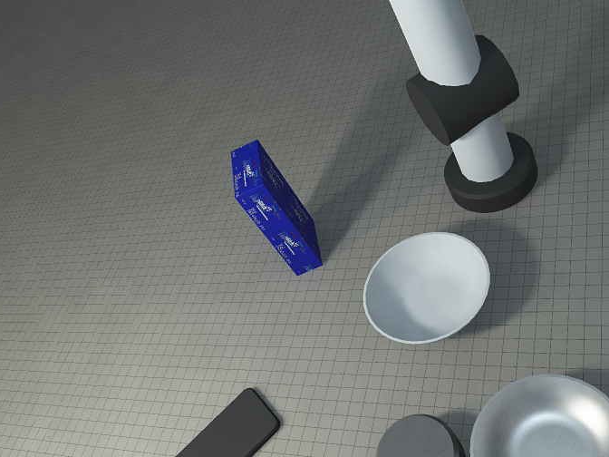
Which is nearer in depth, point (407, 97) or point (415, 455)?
Point (415, 455)
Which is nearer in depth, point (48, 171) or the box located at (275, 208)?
The box located at (275, 208)
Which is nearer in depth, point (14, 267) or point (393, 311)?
Point (393, 311)
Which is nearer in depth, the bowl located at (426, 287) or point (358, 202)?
The bowl located at (426, 287)
